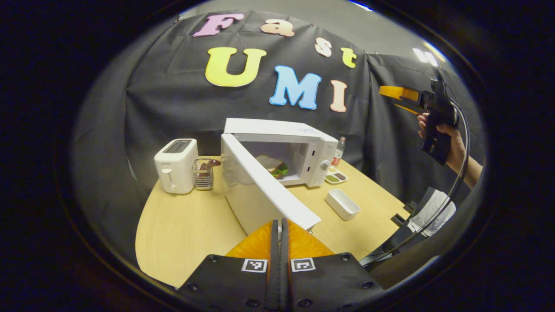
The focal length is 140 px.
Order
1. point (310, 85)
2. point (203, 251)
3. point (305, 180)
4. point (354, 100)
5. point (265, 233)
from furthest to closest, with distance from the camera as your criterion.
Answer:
point (354, 100) → point (310, 85) → point (305, 180) → point (203, 251) → point (265, 233)

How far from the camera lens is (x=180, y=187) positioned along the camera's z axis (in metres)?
0.421

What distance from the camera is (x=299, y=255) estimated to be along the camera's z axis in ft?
0.243

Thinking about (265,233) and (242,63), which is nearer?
(265,233)

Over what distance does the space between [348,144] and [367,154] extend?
0.789 feet

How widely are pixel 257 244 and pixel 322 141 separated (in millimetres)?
509

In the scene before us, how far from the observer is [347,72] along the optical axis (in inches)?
35.60

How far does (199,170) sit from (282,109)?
0.656 metres

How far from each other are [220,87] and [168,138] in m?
0.438

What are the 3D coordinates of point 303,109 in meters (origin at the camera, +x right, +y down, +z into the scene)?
(0.183, -0.391, 0.920)

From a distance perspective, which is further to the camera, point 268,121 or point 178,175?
point 268,121

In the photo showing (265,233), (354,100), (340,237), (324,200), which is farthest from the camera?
(354,100)

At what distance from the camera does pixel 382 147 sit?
0.995 m

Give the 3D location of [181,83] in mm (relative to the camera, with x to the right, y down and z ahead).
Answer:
(-529, -466, 510)

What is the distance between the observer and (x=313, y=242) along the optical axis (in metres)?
0.090

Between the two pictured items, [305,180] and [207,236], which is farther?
[305,180]

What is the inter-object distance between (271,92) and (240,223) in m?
0.812

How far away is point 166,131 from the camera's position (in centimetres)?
58.3

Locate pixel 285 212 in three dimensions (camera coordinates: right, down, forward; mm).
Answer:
(9, 70, 146)

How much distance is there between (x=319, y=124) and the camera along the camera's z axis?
1.025 m

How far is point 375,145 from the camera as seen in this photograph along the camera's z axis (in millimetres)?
1026

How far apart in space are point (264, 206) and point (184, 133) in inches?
28.49

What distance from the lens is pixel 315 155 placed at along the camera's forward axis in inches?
22.73
